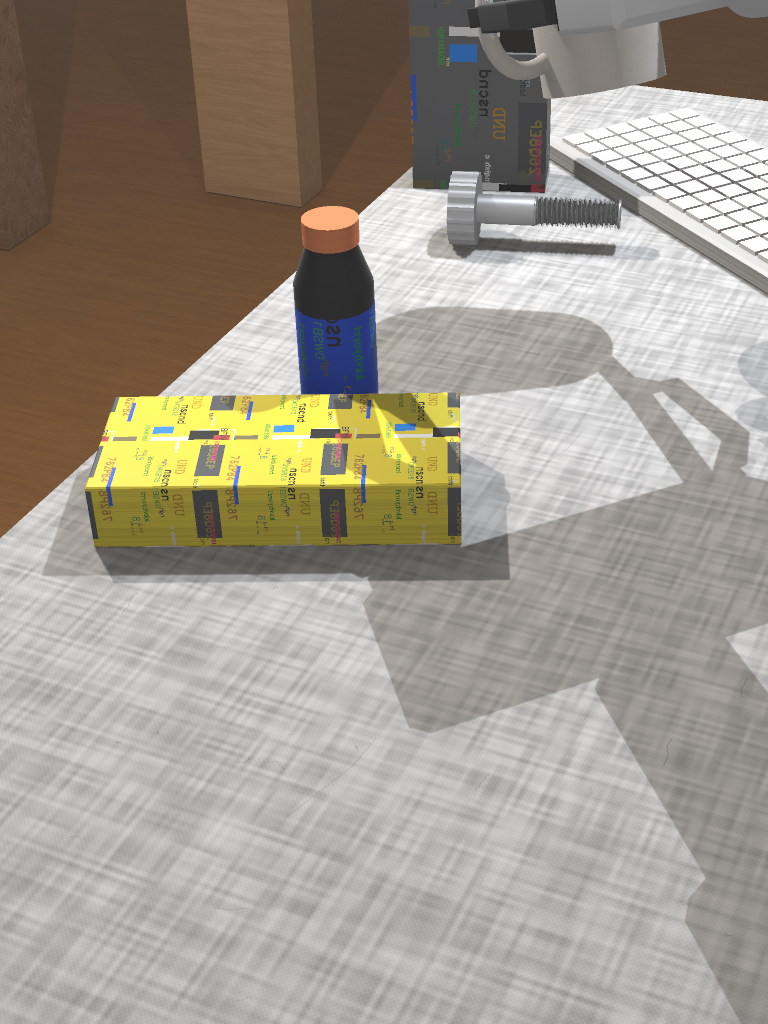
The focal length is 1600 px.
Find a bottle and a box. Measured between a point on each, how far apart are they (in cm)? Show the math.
Bottle: at (334, 306), depth ≈ 83.2 cm
Box: at (278, 471), depth ≈ 78.1 cm
Difference in the image plane ≈ 9.1 cm
Depth difference = 83.2 - 78.1 = 5.1 cm
Total distance = sqrt(difference in the image plane^2 + depth difference^2) = sqrt(9.1^2 + 5.1^2) = 10.4 cm
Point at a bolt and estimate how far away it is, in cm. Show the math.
Pixel: (515, 210)
Edges: (447, 208), (621, 208)
Apparent size = 621 - 447 = 174 px
Physical size ≈ 11.3 cm
Depth = focal length * physical size / apparent size = 1600 * 11.3 / 174 = 103.9 cm
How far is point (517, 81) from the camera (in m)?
1.090
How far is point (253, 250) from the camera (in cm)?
263.2
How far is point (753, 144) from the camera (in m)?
1.150
